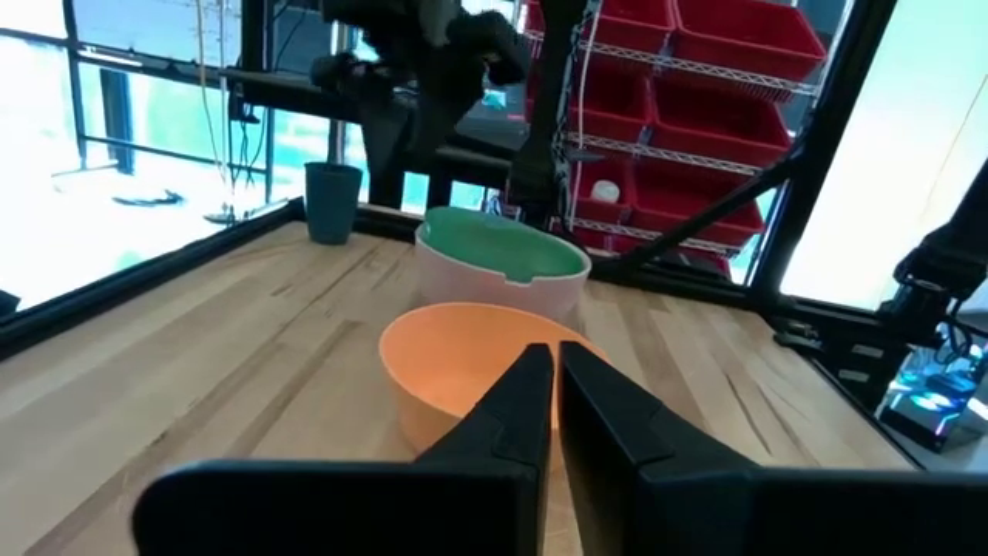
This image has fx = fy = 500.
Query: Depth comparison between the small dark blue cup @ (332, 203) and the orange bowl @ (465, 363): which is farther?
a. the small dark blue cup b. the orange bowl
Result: a.
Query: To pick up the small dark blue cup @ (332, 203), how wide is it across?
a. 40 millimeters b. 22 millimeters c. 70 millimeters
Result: c.
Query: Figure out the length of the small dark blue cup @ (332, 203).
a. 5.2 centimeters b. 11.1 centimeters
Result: b.
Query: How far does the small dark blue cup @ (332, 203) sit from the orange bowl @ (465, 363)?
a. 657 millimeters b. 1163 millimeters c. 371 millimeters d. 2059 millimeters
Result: c.
